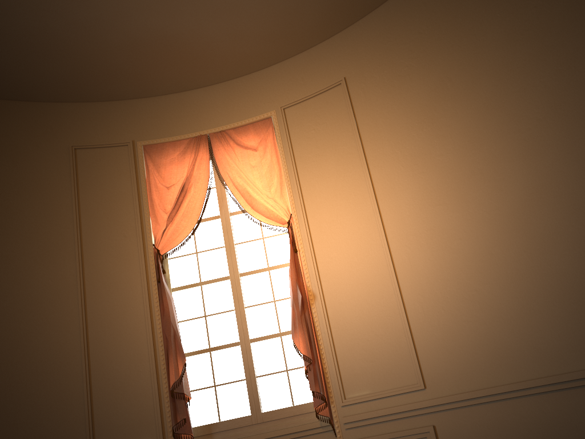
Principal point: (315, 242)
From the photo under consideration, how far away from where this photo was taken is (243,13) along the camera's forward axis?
4330 millimetres

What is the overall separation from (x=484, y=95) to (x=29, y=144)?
4.01 m

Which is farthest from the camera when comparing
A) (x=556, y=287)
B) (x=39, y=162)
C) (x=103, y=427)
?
(x=39, y=162)

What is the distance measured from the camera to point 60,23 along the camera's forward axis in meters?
4.04

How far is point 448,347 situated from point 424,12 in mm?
2759

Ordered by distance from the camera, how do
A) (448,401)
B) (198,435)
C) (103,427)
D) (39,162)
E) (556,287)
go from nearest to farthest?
(556,287), (448,401), (103,427), (198,435), (39,162)

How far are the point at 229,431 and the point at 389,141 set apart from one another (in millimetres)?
2831

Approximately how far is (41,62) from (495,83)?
3.78m

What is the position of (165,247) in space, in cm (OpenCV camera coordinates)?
(-138, 4, 465)

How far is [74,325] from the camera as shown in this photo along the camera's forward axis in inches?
168

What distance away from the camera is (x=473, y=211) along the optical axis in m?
3.79

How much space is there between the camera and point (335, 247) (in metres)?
4.38

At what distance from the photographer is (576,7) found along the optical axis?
3251 mm

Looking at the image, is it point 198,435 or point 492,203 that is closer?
point 492,203

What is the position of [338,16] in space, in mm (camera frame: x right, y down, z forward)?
(205, -2051, 4598)

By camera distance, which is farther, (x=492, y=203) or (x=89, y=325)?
(x=89, y=325)

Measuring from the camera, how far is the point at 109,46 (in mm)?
4378

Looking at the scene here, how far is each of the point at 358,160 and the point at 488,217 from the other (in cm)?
128

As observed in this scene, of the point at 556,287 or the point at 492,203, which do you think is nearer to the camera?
the point at 556,287

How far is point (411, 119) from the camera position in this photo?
423cm

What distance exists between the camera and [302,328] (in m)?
4.21

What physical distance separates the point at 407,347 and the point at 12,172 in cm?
376

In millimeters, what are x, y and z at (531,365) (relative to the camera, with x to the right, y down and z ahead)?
(1448, 825, 3411)
